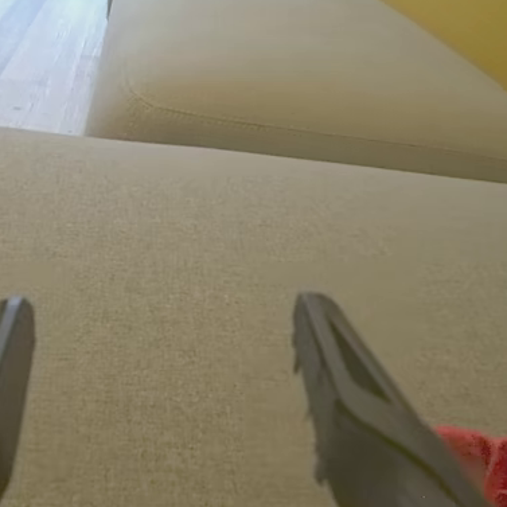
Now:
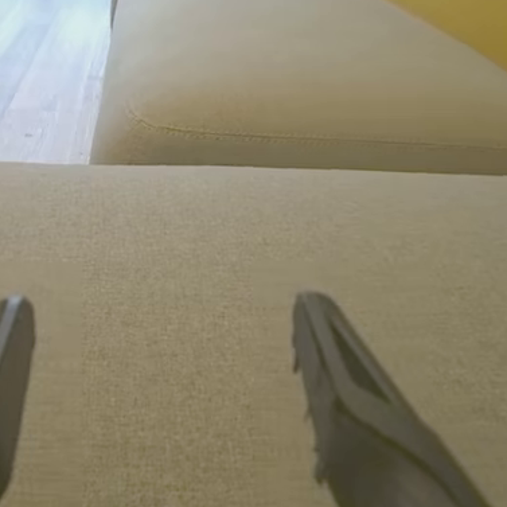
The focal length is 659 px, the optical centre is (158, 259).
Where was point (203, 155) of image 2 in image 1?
[200, 138]
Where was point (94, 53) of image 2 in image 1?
[88, 31]
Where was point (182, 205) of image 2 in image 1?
[183, 182]
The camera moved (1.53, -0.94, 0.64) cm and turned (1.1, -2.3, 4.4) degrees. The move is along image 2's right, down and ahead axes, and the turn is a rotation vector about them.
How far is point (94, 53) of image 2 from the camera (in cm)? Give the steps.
Same point in image 1: (88, 31)
Lens distortion: small
With the camera's turn undone = (88, 31) rotated by (-1.1, 2.3, -4.4) degrees = (98, 51)
Disparity in x = 98 - 94 = 4 px, too small to triangulate
Depth ≈ 211.2 cm
